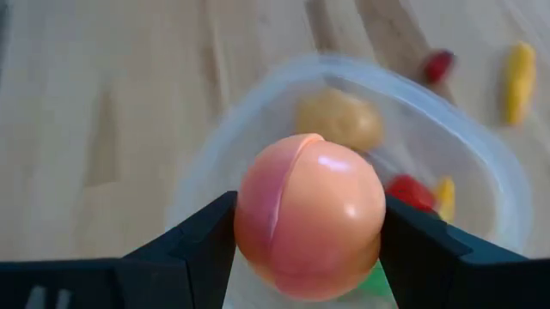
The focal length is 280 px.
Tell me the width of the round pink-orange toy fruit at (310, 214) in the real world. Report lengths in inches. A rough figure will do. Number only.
2
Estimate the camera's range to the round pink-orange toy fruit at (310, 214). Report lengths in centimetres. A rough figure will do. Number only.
8
